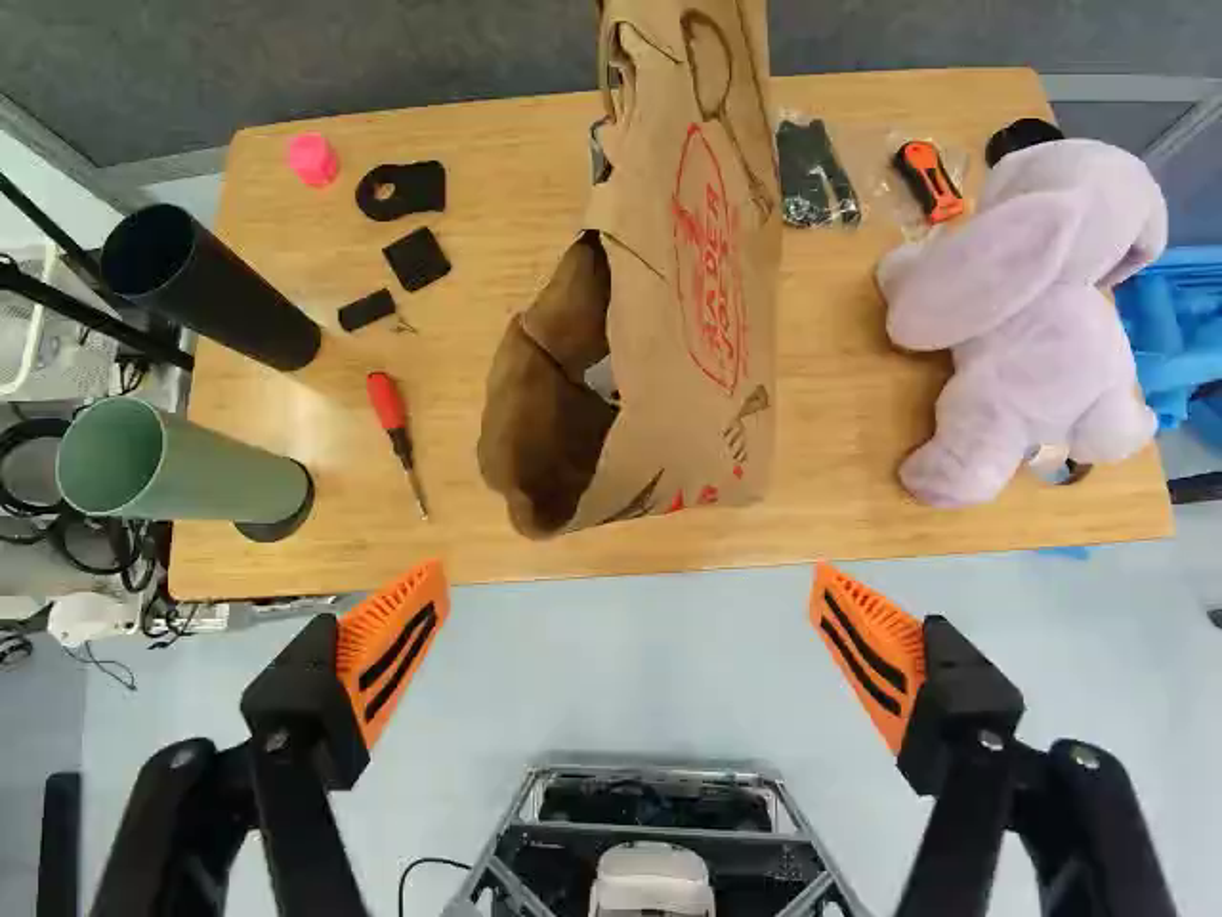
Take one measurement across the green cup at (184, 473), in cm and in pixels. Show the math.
True span: about 8.0 cm
Opposite edges: (179, 520), (191, 423)
Apparent span = sqrt((191 - 179)^2 + (520 - 423)^2) = 98 px
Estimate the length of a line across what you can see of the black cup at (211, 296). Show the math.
True span: about 7.7 cm
Opposite edges: (195, 330), (233, 253)
Apparent span = sqrt((233 - 195)^2 + (330 - 253)^2) = 86 px
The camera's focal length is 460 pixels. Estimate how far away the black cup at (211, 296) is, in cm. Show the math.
Depth = focal length * true span / apparent span = 460 * 7.7 / 86 = 41.2 cm
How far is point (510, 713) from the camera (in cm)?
109.7
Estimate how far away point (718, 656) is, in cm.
109.4
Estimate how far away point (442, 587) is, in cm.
17.5
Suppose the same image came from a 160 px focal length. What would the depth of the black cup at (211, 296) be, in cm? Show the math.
Depth = focal length * true span / apparent span = 160 * 7.7 / 86 = 14.3 cm
